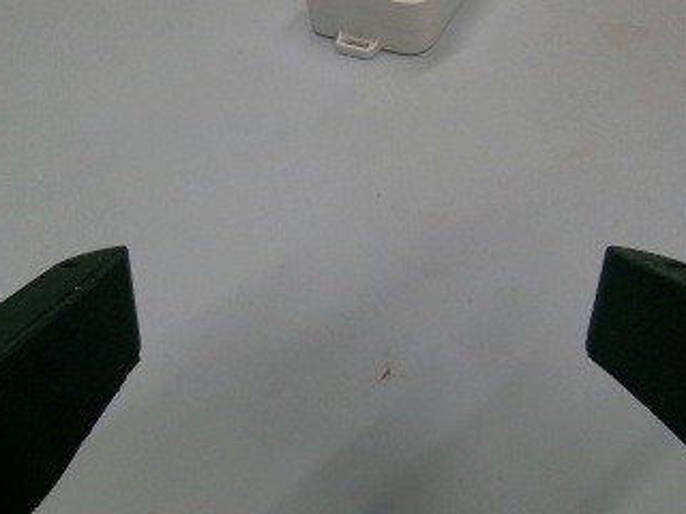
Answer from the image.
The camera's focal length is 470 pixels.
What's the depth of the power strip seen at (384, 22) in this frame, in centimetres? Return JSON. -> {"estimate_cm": 22.4}
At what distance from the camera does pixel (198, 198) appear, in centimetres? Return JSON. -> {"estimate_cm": 20.0}
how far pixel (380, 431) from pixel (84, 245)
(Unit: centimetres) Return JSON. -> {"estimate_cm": 14.3}
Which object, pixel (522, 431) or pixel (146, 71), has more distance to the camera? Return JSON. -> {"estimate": "pixel (146, 71)"}
